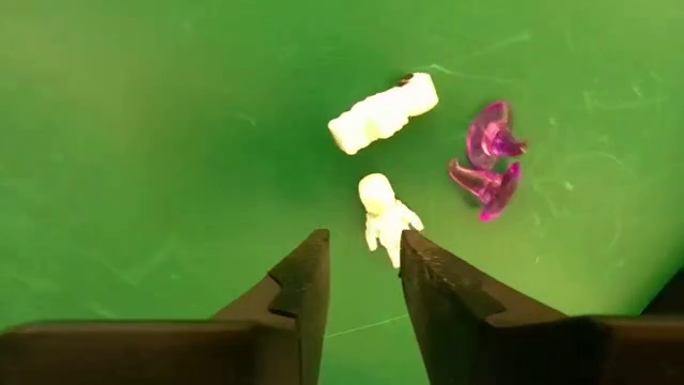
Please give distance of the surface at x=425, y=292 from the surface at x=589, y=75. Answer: approximately 9.7 centimetres
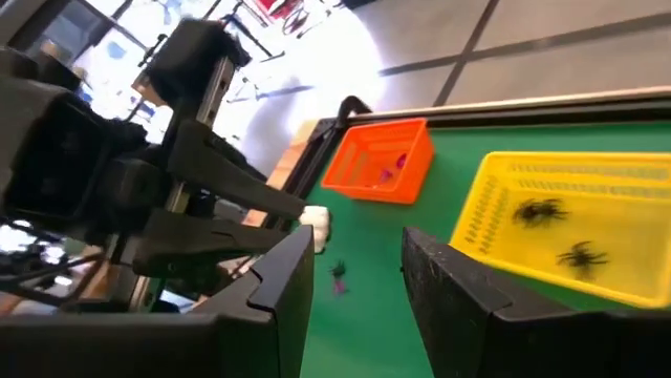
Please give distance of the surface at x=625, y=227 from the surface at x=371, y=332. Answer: approximately 26.7 centimetres
